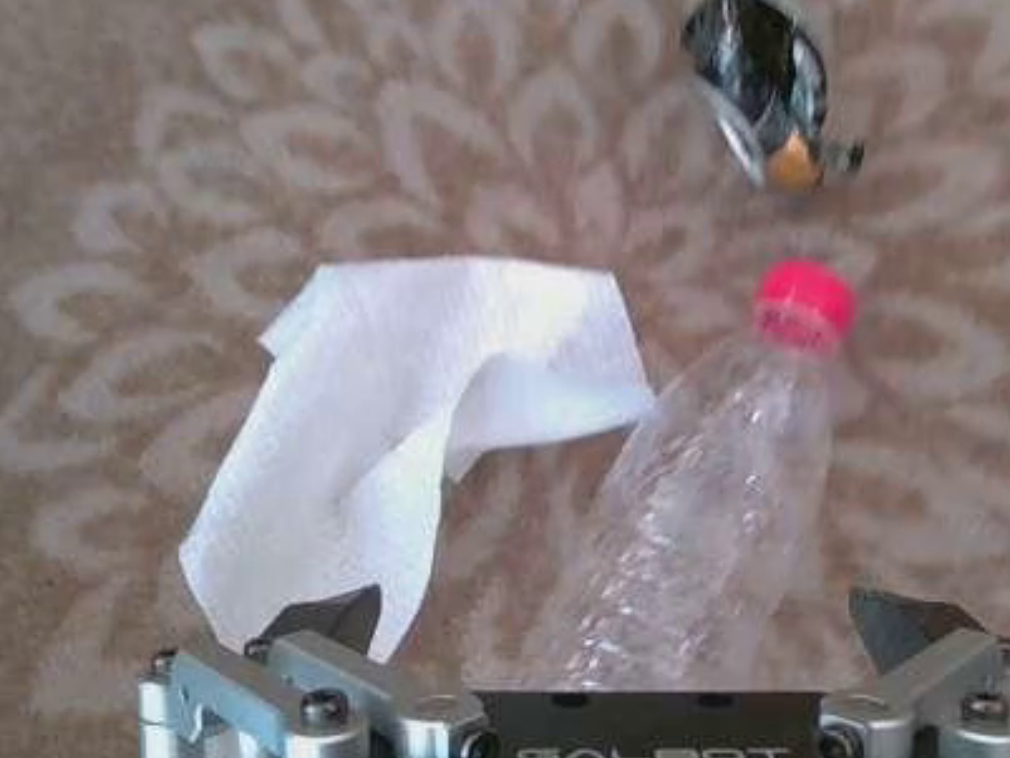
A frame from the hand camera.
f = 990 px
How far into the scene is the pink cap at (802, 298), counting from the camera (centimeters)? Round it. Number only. 31
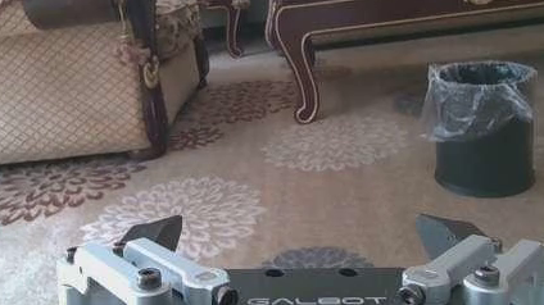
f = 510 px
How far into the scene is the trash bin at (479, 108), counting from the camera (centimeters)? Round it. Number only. 107
